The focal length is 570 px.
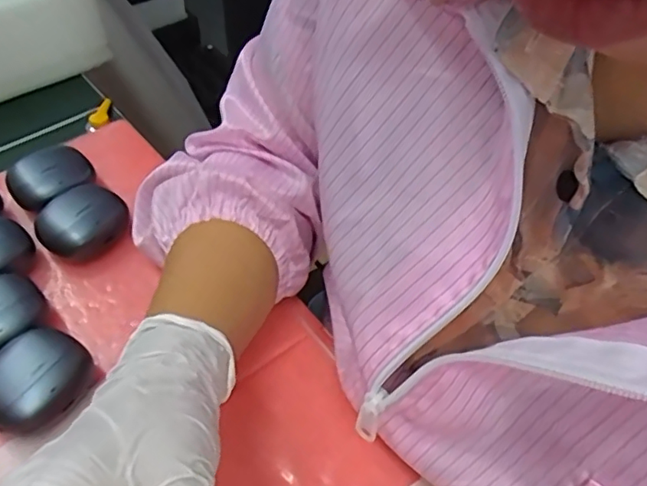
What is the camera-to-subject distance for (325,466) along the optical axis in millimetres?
296

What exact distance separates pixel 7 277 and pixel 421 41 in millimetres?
272

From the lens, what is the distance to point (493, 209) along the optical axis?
0.225 m

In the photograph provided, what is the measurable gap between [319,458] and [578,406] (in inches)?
5.56

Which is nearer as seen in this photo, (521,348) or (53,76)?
(521,348)

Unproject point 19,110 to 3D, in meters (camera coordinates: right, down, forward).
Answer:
(-0.275, -0.120, 0.509)

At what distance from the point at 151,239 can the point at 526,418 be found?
0.806 feet

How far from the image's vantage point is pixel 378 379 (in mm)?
244

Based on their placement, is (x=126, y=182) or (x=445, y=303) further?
(x=126, y=182)

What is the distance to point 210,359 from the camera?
0.248 meters

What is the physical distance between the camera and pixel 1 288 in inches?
12.97

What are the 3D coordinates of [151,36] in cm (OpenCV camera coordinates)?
(-42.4, -51.0, 140.0)

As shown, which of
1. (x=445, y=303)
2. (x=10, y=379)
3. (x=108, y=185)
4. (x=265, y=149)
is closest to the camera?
(x=445, y=303)

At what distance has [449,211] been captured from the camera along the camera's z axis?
0.237 m

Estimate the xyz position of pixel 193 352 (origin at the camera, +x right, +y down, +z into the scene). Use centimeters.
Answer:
(-5.6, 4.7, 24.2)

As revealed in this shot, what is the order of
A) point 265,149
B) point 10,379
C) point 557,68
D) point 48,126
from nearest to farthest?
point 557,68, point 10,379, point 265,149, point 48,126

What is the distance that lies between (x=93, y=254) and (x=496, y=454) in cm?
27.6

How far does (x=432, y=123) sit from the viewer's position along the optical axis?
0.238 m

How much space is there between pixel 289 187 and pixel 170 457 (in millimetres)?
189

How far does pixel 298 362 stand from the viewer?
0.339 meters

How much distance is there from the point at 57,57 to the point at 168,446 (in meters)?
0.439

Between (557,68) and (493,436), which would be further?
(493,436)

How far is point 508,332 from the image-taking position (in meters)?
0.240
